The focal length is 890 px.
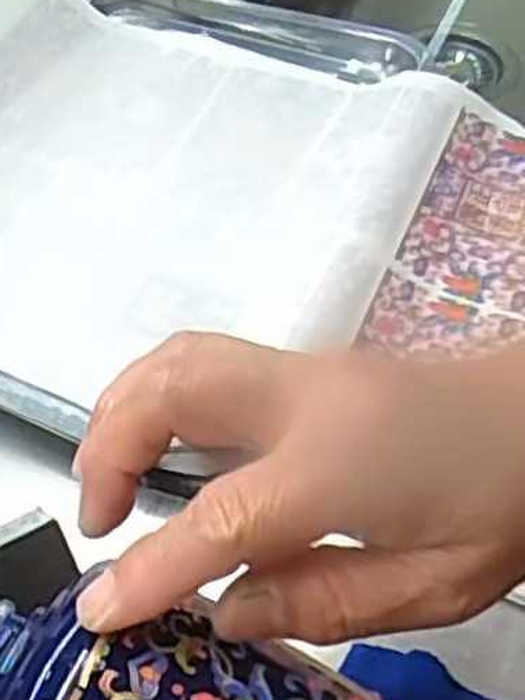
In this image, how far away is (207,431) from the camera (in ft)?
0.742

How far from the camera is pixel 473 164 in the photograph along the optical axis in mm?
518

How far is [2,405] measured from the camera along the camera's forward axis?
40.9cm

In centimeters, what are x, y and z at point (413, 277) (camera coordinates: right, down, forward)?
(7.6, -3.8, 46.7)

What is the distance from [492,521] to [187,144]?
0.368 m

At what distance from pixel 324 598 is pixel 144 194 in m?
0.337

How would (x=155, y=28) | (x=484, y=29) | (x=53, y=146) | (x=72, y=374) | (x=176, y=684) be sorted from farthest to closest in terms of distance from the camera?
(x=484, y=29), (x=155, y=28), (x=53, y=146), (x=72, y=374), (x=176, y=684)

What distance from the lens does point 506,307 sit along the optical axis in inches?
18.33

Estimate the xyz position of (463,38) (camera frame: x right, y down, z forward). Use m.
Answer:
(0.166, -0.259, 0.738)

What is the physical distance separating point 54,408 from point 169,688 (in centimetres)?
20.5

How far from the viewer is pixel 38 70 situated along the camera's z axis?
56.4 centimetres

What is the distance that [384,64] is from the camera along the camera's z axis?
56.0 cm

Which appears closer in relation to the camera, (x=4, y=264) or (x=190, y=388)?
(x=190, y=388)

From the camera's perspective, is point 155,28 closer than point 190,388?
No

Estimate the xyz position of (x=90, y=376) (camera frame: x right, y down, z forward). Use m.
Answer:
(-0.086, 0.013, 0.440)

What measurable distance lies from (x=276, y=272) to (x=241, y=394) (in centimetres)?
25.9

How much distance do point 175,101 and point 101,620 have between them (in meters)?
0.409

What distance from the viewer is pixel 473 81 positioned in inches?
28.77

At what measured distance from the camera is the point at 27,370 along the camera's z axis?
440 millimetres

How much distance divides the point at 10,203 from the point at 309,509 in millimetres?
357

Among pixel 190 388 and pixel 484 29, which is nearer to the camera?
pixel 190 388

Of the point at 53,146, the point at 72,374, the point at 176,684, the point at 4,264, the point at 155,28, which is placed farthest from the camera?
the point at 155,28

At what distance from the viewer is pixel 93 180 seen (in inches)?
20.49
